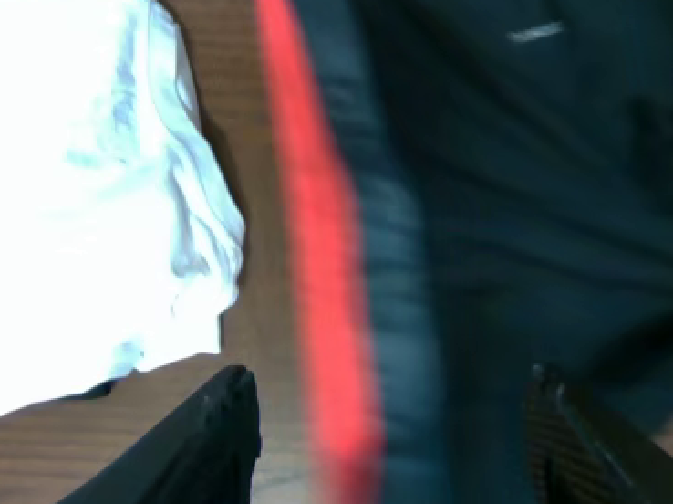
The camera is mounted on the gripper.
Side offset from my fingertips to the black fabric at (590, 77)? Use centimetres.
12.7 centimetres right
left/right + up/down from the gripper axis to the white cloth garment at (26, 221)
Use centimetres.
16.2 centimetres left; 5.8 centimetres down
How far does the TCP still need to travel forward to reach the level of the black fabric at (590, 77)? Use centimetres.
approximately 30.2 centimetres
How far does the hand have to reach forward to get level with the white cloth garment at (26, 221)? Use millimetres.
approximately 156 millimetres
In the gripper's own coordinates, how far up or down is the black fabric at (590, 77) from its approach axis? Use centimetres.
3.3 centimetres down
